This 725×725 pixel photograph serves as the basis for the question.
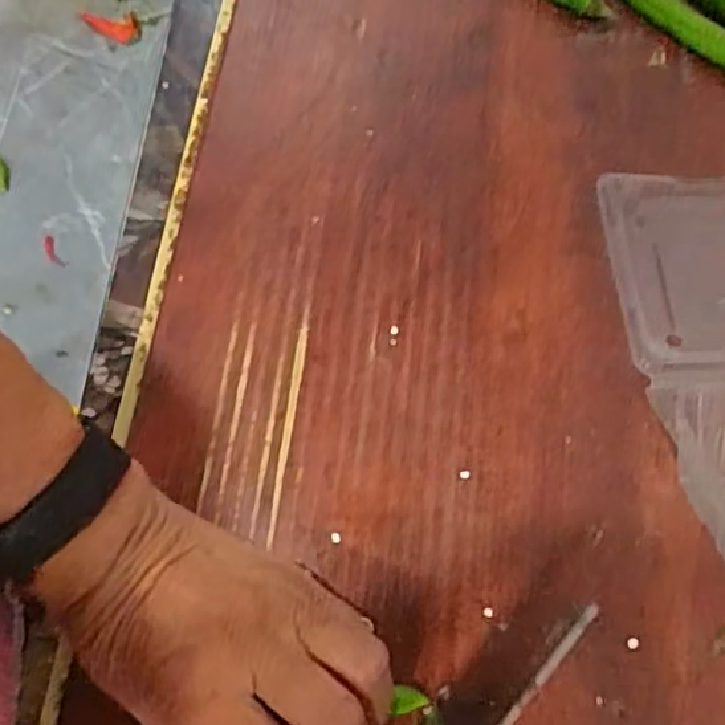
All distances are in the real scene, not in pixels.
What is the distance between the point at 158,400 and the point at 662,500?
0.238 metres

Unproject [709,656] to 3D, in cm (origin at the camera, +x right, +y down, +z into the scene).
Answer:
(14.3, 12.1, 31.8)

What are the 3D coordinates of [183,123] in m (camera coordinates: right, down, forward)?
(-0.104, -0.139, 0.457)

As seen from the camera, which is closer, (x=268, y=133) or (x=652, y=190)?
(x=652, y=190)

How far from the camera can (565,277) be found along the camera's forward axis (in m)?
0.400

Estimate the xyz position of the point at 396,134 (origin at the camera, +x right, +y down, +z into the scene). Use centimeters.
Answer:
(2.0, -12.9, 43.9)

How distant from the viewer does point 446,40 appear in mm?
462

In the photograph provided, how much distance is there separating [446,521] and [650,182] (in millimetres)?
211

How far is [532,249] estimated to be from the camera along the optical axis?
407 mm

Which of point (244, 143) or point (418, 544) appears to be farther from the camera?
point (244, 143)

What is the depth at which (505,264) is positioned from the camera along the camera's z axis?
1.323 feet

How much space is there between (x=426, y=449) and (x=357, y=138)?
18.9 cm

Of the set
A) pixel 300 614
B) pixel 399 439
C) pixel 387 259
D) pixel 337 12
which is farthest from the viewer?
pixel 337 12

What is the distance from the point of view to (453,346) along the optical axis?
0.382m

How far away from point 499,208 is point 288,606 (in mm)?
240

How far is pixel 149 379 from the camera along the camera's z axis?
384 mm

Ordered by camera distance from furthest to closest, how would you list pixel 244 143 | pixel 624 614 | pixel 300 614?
pixel 244 143, pixel 624 614, pixel 300 614

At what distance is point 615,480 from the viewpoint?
1.150ft

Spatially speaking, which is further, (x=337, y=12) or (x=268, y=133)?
(x=337, y=12)

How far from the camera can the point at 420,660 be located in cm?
32.2

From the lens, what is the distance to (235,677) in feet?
0.860

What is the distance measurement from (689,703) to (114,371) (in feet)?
0.979
